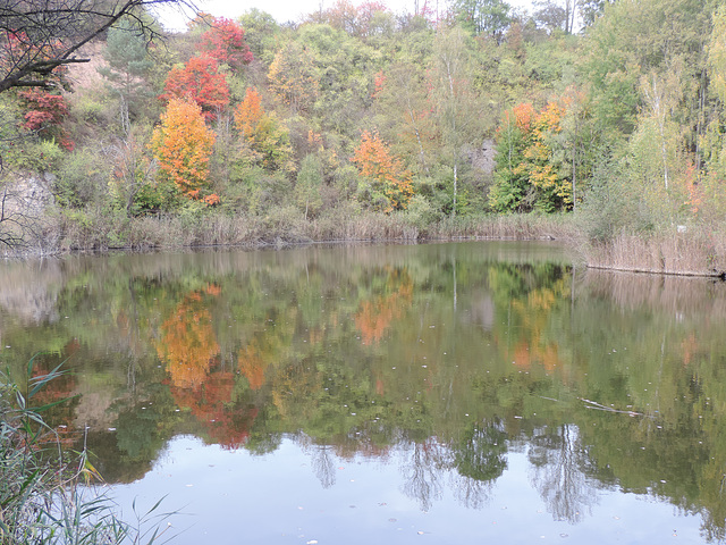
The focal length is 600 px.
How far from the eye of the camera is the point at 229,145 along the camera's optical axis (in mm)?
33344

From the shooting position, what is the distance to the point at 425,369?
7.75 m

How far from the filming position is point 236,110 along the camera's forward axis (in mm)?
36000

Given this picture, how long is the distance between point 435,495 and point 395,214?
1188 inches

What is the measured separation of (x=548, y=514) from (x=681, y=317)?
8.30m

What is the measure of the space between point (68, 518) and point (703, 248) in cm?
1728

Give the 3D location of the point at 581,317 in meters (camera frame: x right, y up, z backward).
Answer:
(4.12, -0.84, -11.34)

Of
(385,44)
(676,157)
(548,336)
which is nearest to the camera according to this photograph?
(548,336)

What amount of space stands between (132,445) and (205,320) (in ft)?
18.5

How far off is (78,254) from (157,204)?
5662 mm

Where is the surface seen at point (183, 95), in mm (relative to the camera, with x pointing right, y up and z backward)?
(-10144, 9952, -33938)

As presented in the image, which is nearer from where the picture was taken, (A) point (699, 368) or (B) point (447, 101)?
(A) point (699, 368)

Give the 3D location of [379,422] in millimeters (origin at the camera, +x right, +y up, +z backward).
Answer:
(162, -1483, -5934)

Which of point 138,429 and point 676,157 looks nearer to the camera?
point 138,429

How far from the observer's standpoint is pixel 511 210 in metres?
38.6

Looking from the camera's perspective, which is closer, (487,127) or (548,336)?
(548,336)

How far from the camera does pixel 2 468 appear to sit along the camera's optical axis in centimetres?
357

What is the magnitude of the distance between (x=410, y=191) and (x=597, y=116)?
1125cm

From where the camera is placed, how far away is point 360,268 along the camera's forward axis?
64.9 feet

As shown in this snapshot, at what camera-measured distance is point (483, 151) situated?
139ft

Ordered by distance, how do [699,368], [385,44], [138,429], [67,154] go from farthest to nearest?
1. [385,44]
2. [67,154]
3. [699,368]
4. [138,429]

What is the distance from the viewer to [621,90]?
104ft

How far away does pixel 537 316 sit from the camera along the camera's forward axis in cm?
1158
